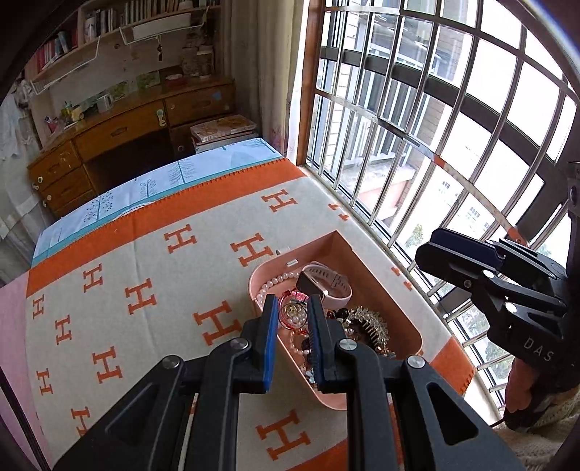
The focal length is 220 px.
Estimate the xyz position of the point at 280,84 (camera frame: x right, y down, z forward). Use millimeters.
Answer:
(-25, -503, 561)

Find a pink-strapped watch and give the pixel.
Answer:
(326, 286)

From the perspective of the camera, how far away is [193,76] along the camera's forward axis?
0.941 m

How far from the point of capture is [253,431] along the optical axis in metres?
0.168

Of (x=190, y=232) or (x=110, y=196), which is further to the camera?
(x=110, y=196)

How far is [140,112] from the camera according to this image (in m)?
0.704

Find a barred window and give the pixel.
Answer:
(434, 144)

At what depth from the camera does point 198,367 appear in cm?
6.8

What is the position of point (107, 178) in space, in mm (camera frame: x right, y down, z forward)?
(-1024, -380, 910)

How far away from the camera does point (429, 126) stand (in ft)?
1.464

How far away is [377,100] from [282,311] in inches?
27.26

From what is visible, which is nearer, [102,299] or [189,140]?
[102,299]

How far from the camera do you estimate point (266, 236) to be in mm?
324

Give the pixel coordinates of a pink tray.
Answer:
[254,286]

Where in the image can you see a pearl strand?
[279,280]

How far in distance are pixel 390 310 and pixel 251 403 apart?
0.184 meters

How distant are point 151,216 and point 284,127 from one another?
1.769ft

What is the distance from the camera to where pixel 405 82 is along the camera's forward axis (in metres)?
0.439

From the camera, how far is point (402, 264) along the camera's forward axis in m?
0.709

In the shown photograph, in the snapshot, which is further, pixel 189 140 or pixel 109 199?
pixel 189 140

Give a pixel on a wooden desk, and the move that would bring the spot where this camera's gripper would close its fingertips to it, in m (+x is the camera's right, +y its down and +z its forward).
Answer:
[127, 127], offset (-0.743, -0.580, 0.583)

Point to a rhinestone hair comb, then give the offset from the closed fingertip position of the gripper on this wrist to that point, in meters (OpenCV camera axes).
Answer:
(369,319), offset (0.091, 0.047, 0.098)

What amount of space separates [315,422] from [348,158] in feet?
2.850
